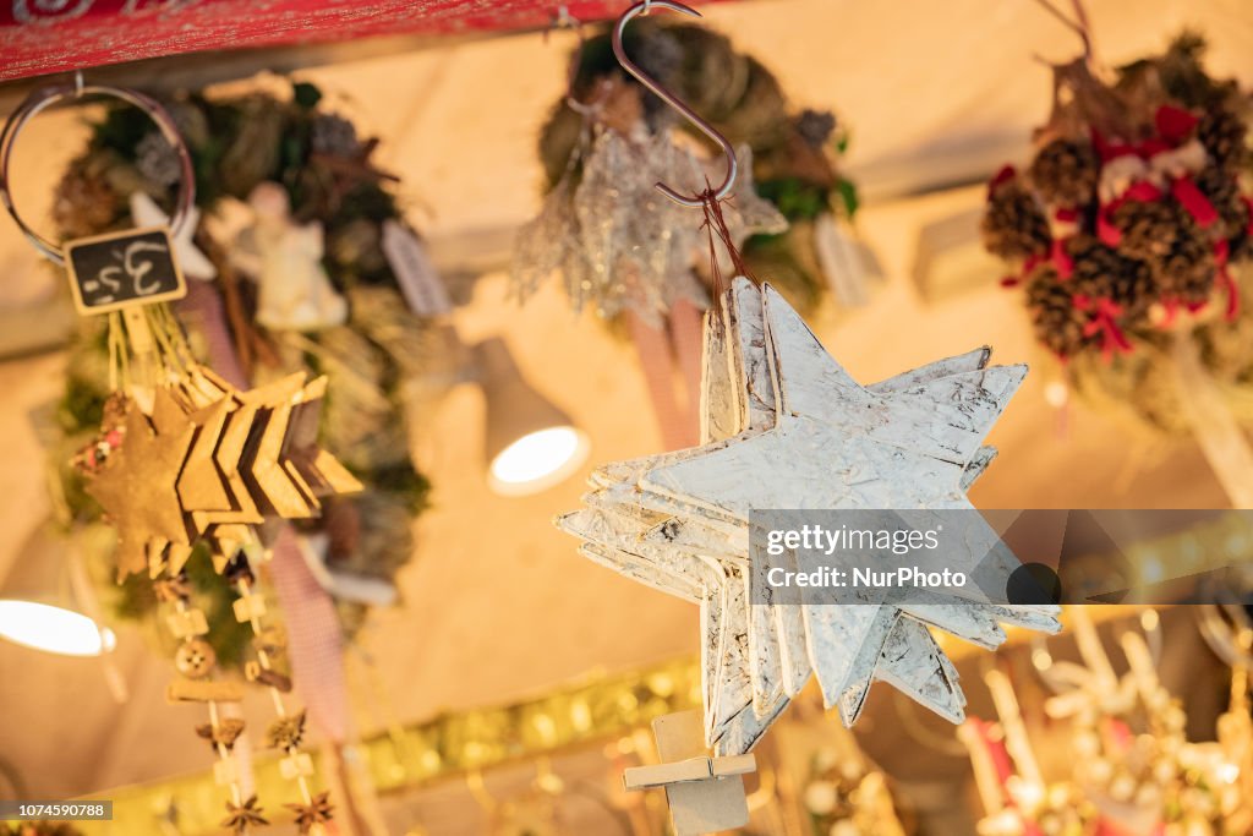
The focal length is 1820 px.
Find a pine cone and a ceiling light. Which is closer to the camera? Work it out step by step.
Pine cone: at (1056, 315), depth ≈ 103.8 cm
Ceiling light: at (524, 429), depth ≈ 114.5 cm
Compare the depths: 103.8 < 114.5
Answer: pine cone
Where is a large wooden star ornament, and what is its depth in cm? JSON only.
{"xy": [804, 466], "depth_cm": 71.7}
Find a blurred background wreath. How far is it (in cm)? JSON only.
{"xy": [272, 313], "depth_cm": 101.9}
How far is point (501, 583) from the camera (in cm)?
136.4
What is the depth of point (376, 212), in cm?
108.4
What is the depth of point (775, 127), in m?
1.105
